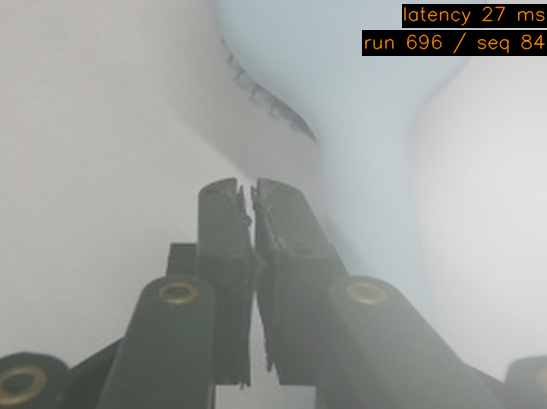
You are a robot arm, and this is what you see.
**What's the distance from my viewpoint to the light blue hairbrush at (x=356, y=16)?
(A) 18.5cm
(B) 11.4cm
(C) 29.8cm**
(B)

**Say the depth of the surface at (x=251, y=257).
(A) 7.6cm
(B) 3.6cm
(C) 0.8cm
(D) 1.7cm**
(A)

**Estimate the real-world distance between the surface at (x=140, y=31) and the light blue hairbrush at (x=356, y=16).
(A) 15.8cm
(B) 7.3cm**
(B)

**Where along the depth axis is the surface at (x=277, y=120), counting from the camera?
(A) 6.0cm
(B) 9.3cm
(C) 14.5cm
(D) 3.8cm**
(C)

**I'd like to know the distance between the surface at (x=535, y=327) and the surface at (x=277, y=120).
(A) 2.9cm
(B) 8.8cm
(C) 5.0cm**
(B)

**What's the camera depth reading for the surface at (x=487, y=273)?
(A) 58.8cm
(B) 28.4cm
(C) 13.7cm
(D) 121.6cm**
(C)

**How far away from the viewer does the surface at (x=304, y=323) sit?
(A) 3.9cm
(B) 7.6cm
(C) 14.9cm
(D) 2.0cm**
(B)

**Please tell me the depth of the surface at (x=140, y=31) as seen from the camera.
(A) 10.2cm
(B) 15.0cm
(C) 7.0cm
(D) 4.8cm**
(B)

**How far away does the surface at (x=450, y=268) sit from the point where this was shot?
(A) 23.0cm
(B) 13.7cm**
(B)

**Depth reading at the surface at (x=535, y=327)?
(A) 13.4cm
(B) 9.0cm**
(A)

